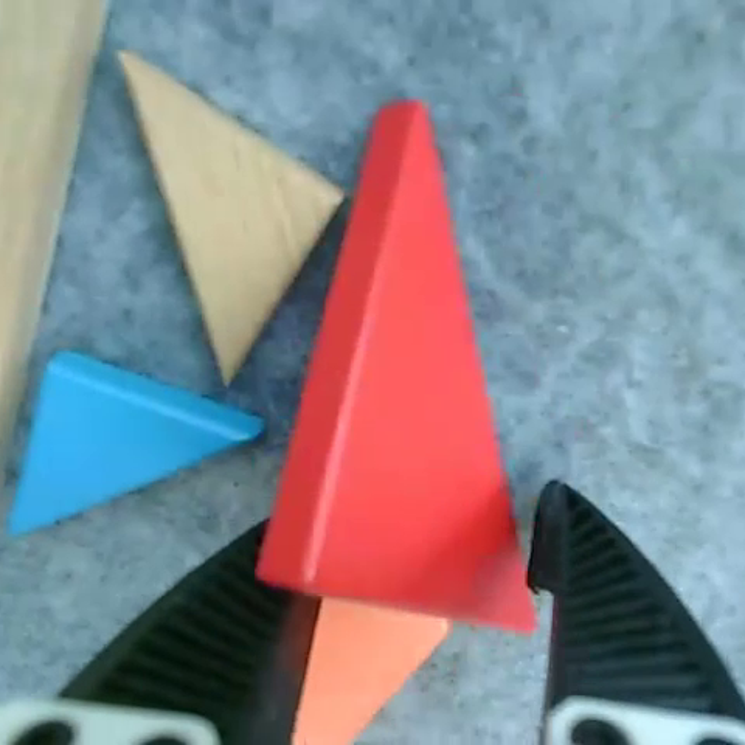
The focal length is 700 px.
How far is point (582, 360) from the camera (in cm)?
11.4
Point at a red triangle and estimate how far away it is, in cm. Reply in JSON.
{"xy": [402, 404], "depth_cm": 9.0}
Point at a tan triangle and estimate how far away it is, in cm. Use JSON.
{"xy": [232, 218], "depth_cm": 9.9}
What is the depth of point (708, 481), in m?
0.12
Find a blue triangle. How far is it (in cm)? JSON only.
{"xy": [107, 436], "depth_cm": 11.1}
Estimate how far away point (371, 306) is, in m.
0.08
